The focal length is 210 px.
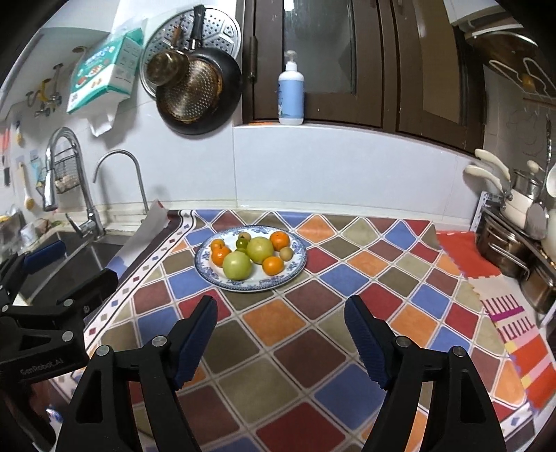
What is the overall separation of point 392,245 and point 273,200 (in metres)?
0.313

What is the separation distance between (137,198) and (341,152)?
60.5 cm

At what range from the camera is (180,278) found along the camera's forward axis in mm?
362

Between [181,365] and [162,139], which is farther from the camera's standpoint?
[162,139]

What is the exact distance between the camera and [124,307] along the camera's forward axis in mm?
283

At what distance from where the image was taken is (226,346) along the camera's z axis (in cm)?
24.9

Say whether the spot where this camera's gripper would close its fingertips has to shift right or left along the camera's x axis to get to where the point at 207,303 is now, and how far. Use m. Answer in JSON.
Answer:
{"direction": "left", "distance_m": 0.039}

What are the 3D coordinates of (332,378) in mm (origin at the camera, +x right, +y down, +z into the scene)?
(60, 165, 209)

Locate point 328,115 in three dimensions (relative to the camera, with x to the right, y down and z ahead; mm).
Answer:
(119, -312, 471)

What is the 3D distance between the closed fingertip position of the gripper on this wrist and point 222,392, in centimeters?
16.5

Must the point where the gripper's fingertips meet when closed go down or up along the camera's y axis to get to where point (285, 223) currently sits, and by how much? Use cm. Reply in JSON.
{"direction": "up", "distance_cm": 7.4}

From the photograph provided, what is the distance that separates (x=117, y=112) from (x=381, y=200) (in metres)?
0.800

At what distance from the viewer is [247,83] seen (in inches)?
17.18

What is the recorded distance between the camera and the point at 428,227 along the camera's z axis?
477 mm

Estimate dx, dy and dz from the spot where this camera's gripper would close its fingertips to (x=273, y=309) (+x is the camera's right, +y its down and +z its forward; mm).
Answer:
(-13, 69, 179)

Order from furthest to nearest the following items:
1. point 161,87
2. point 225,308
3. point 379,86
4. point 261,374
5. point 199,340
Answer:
1. point 379,86
2. point 161,87
3. point 225,308
4. point 261,374
5. point 199,340

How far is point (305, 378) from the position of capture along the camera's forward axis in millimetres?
211

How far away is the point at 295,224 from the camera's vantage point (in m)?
0.513

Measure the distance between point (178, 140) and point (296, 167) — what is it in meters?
0.312

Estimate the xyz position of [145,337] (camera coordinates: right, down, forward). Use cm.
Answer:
(-19.9, 14.3, 24.3)

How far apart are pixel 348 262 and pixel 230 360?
0.943ft

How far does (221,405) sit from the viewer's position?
0.176 m

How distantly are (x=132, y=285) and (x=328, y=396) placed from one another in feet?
1.238

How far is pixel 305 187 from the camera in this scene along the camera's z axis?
50.5cm

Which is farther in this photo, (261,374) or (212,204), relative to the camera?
(212,204)

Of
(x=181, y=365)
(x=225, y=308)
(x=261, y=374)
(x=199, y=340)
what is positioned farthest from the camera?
(x=225, y=308)

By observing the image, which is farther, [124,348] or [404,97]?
[404,97]
